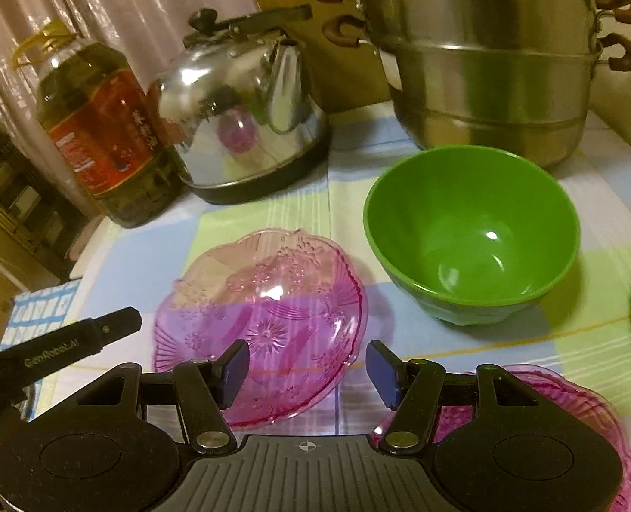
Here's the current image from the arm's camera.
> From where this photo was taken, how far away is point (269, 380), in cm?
About 24.4 centimetres
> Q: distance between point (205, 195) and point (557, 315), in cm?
About 42.3 centimetres
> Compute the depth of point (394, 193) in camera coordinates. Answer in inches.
About 9.5 inches
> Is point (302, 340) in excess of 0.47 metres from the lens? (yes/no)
No
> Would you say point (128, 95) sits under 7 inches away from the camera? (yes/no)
No
